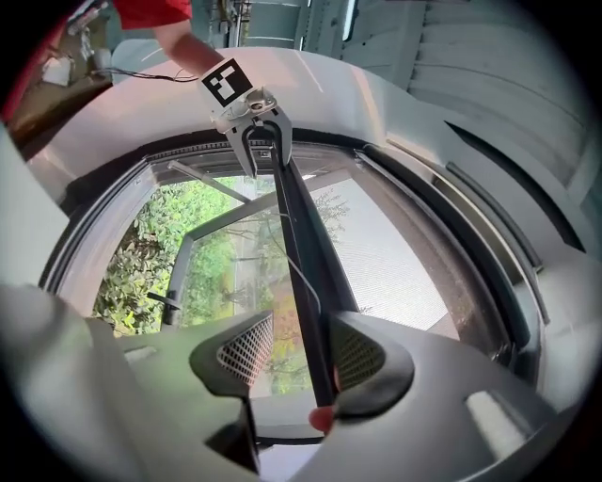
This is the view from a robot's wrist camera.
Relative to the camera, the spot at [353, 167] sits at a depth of 0.48 m.
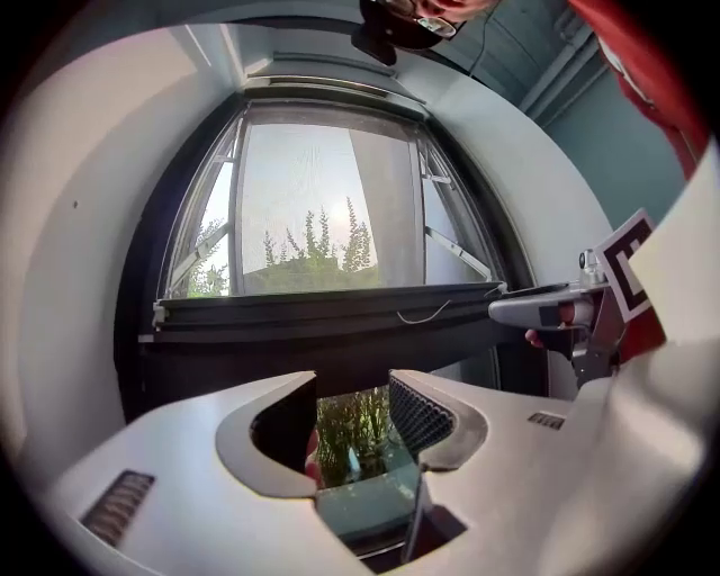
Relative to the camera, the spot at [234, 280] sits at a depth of 0.46 m.
